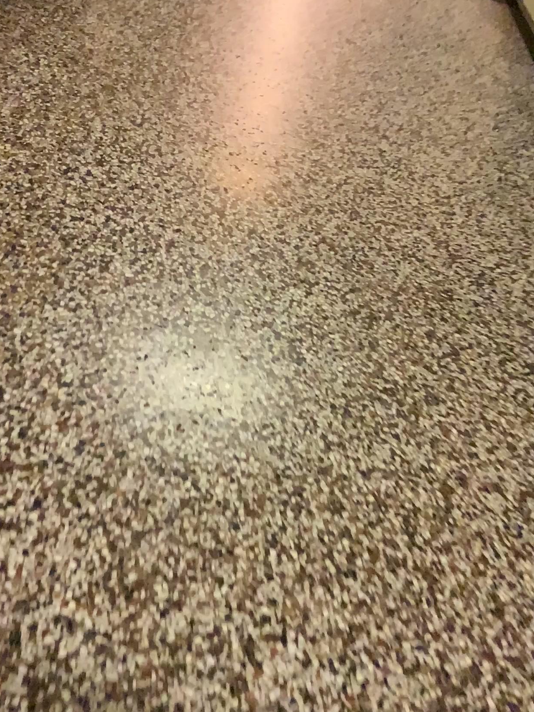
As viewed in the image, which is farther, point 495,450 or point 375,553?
point 495,450

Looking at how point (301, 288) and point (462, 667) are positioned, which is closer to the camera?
point (462, 667)

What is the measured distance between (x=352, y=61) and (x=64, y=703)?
3.17 m

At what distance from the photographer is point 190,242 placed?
2014 mm

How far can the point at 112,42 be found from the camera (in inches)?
108

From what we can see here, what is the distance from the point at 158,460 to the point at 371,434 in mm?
540

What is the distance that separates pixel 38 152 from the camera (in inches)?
82.4

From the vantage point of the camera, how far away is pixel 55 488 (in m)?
1.34

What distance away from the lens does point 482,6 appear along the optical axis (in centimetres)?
490

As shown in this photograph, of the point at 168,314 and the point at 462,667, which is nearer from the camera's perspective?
the point at 462,667

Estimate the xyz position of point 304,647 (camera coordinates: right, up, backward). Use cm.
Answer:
(7, -54, -127)

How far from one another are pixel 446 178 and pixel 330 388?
56.5 inches

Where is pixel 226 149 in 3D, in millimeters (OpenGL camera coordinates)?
(-144, 736, -2448)

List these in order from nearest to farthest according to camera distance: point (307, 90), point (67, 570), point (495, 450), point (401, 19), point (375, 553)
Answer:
point (67, 570) → point (375, 553) → point (495, 450) → point (307, 90) → point (401, 19)

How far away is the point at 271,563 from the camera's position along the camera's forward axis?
1.37 metres

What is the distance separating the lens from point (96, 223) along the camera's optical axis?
194cm

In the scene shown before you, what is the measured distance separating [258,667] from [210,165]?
1.65 meters

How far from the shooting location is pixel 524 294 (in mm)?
2337

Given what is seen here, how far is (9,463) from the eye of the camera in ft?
4.44

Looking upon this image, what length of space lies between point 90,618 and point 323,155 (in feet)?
6.42

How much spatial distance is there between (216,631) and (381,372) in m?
0.86

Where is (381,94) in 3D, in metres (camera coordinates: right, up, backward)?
(0.54, 1.23, -3.24)

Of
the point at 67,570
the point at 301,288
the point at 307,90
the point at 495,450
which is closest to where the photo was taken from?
the point at 67,570
